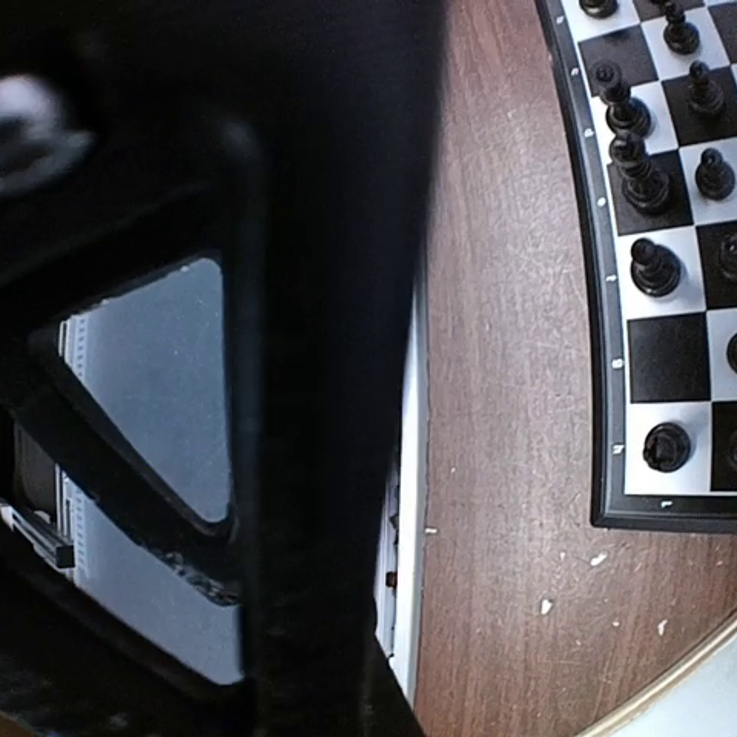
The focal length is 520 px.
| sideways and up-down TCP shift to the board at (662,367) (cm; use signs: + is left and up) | [-12.2, +2.3] |
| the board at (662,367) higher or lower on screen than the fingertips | higher |
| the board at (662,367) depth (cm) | 15.7 |
